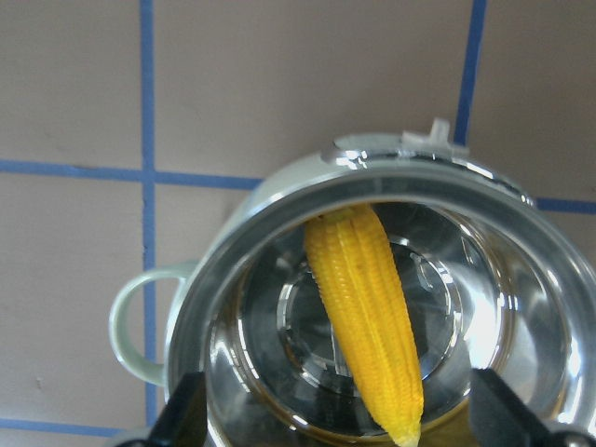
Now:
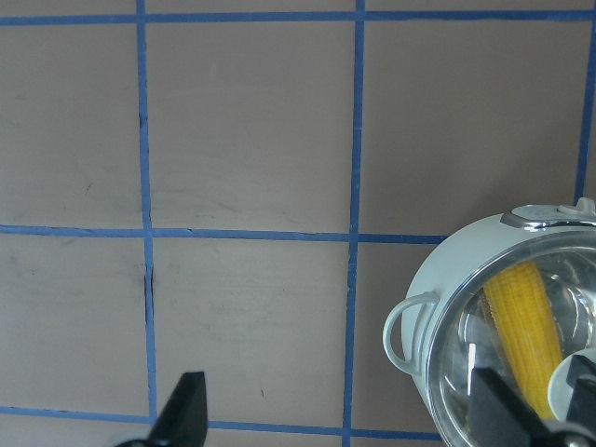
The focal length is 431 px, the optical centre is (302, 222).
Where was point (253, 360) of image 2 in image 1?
[20, 341]
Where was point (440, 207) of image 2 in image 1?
[270, 137]
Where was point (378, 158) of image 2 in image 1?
[180, 59]
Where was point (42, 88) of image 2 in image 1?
out of view
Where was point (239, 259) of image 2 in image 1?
out of view
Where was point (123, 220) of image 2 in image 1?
out of view
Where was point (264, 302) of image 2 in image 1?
[29, 262]
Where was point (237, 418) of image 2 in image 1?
out of view
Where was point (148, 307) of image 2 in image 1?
out of view
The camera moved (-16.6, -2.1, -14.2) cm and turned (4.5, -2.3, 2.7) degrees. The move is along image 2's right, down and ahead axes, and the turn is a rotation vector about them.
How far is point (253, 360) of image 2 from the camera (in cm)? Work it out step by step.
In image 1: (20, 341)
Lens distortion: small
Corrected for the turn = (20, 341) rotated by (-4.5, 2.3, -2.7) degrees = (44, 388)
Shift in x = 44 - 253 = -209 px
Pixels from centre = 44 - 302 = -258 px
Depth = (focal length * move right - pixels from centre * move ahead) / shift = (431 * (-16.6) - (-258) * (-14.2)) / (-209) = (-7154.6 - 3663.6) / (-209) = -10818.2 / (-209) = 51.8 cm
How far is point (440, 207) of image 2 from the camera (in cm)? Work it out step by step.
In image 1: (270, 137)
Lens distortion: small
Corrected for the turn = (270, 137) rotated by (-4.5, 2.3, -2.7) degrees = (285, 173)
Shift in x = 285 - 440 = -155 px
Pixels from centre = 285 - 302 = -17 px
Depth = (focal length * move right - pixels from centre * move ahead) / shift = (431 * (-16.6) - (-17) * (-14.2)) / (-155) = (-7154.6 - 241.4) / (-155) = -7396 / (-155) = 47.7 cm
